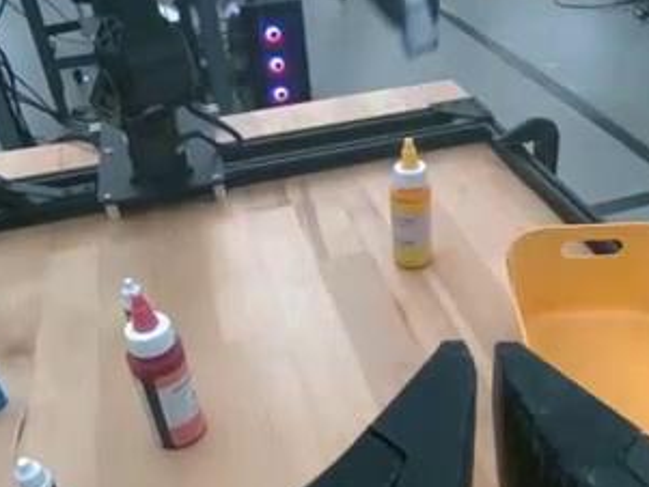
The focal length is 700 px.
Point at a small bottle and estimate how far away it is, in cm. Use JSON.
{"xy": [156, 356], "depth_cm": 42.5}
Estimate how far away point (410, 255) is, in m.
0.627
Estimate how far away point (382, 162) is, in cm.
80.1
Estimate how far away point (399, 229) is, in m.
0.617
